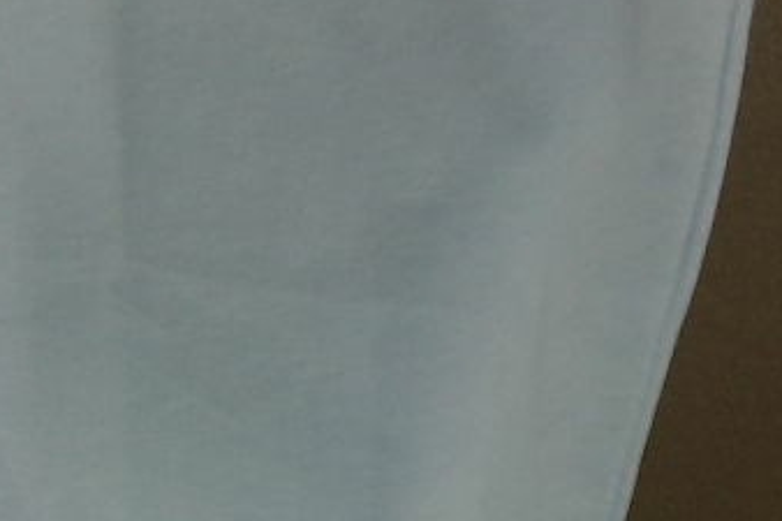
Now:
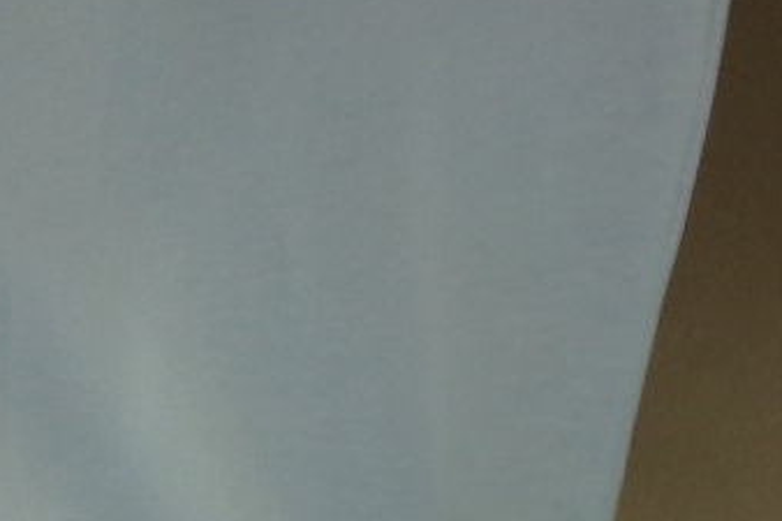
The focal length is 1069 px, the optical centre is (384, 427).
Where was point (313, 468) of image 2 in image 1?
out of view
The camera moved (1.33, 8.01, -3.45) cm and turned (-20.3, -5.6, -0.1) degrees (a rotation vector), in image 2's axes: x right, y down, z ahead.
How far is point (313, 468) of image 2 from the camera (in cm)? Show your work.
In image 1: out of view, so can't triangulate
Depth ≈ 23.3 cm
